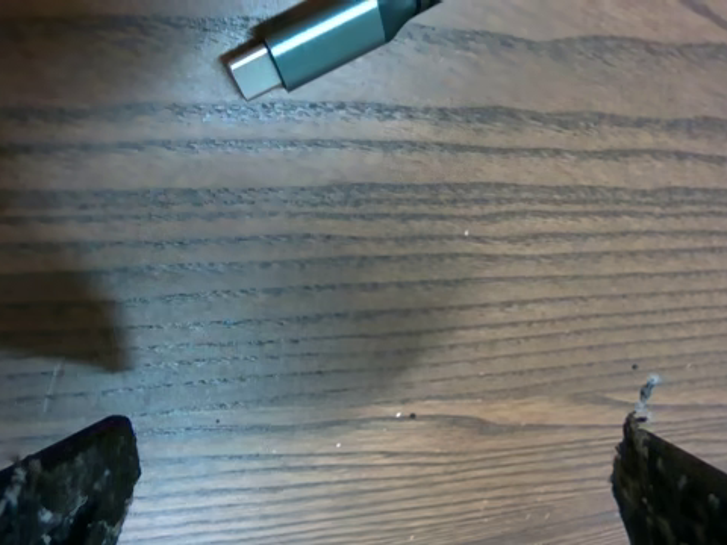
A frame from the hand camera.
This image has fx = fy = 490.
Comparing how far the silver plug at <312, 37> and the point at <695, 383> are from the camera, the farther is the point at <695, 383>.
The camera sees the point at <705, 383> at a depth of 21.0 cm.
Of the point at <34, 312> and the point at <589, 438>, the camera is farther from the point at <589, 438>.
The camera sees the point at <205, 407> at a depth of 12.0 cm.
